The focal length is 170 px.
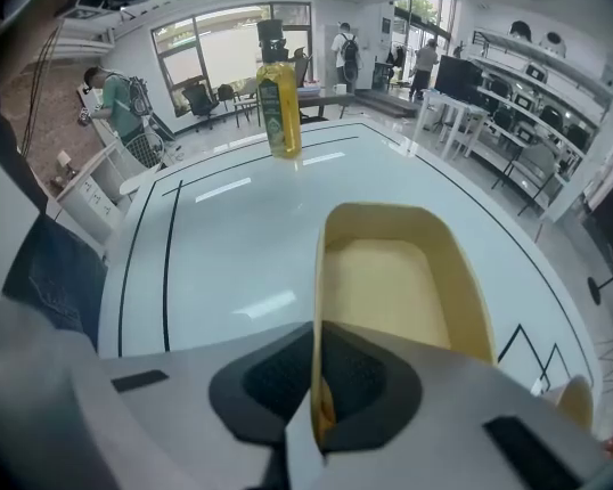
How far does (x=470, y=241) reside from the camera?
155mm

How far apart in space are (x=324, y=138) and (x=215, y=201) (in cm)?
24.1

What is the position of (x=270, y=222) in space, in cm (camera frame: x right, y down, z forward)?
(-4.2, -2.6, 19.6)

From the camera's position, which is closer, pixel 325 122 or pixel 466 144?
pixel 325 122

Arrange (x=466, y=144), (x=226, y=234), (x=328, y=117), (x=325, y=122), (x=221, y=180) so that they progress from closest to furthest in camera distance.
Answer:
1. (x=226, y=234)
2. (x=221, y=180)
3. (x=325, y=122)
4. (x=466, y=144)
5. (x=328, y=117)

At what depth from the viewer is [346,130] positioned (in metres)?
0.333

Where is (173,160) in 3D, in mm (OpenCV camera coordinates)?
(-2236, -1374, 2295)

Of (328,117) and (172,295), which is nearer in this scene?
(172,295)

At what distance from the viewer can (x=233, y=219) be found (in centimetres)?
20.4

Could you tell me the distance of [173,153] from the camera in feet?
8.059

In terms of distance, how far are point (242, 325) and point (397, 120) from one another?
3.906 m

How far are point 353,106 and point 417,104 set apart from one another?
1.574 meters

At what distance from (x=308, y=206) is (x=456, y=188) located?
236mm

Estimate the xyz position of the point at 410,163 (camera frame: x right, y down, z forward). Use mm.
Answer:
(178, -140, 245)

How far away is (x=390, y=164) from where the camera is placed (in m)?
0.245

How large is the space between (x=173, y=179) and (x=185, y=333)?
0.296 m

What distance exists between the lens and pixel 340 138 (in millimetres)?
308

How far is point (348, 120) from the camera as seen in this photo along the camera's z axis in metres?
0.380

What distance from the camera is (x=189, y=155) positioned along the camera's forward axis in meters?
2.289

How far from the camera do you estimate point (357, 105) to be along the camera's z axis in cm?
312.8

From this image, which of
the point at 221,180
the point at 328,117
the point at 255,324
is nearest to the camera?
the point at 255,324

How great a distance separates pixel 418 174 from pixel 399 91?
20.408 feet

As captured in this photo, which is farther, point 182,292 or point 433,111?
point 433,111
